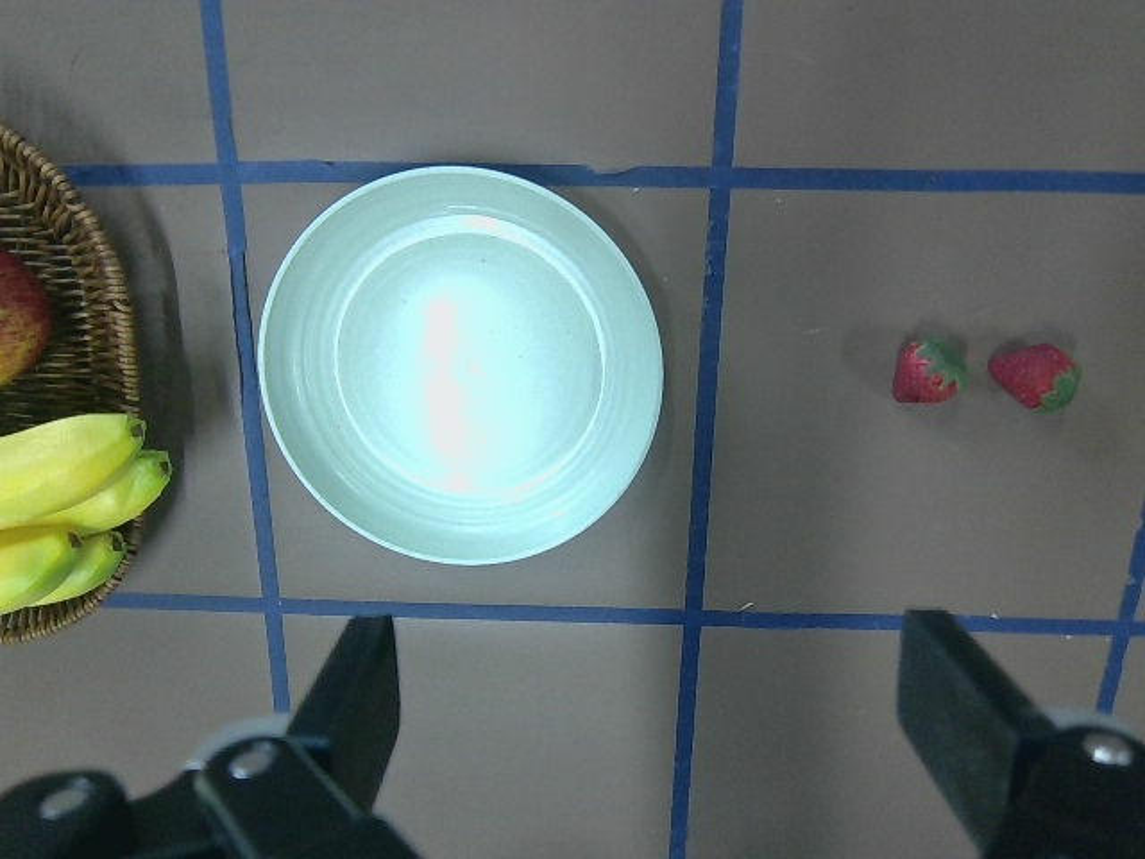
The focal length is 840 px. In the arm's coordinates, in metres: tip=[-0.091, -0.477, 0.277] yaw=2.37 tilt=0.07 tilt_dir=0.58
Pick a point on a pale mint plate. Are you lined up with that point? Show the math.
Pale mint plate: at (462, 365)
Going straight down, the gripper lands at: (629, 360)
Offset right in the picture ≈ -0.085 m
Offset up in the picture ≈ -0.003 m
Picture right, in the arm's axes = (cos(yaw), sin(yaw)) = (cos(2.37), sin(2.37)) = (-0.717, 0.697)
Picture up, in the arm's axes = (-sin(yaw), cos(yaw)) = (-0.697, -0.717)
Move = offset right × picture right + offset up × picture up = -0.085 × (-0.717, 0.697) + (-0.003) × (-0.697, -0.717) = (0.063, -0.057) m
New position = tip + move = (-0.091, -0.477) + (0.063, -0.057) = (-0.028, -0.534) m
Length of the move = √(0.063² + (-0.057)²) = 0.085 m
Lined up (within 0.02 m)? 0.085 ≥ 0.02, so no
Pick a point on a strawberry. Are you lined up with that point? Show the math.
Strawberry: at (1040, 374)
Going straight down, the gripper lands at: (629, 360)
Offset right in the picture ≈ 0.192 m
Offset up in the picture ≈ -0.007 m
Picture right, in the arm's axes = (cos(yaw), sin(yaw)) = (cos(2.37), sin(2.37)) = (-0.717, 0.697)
Picture up, in the arm's axes = (-sin(yaw), cos(yaw)) = (-0.697, -0.717)
Move = offset right × picture right + offset up × picture up = 0.192 × (-0.717, 0.697) + (-0.007) × (-0.697, -0.717) = (-0.133, 0.139) m
New position = tip + move = (-0.091, -0.477) + (-0.133, 0.139) = (-0.224, -0.338) m
Length of the move = √((-0.133)² + 0.139²) = 0.192 m
Lined up (within 0.02 m)? 0.192 ≥ 0.02, so no
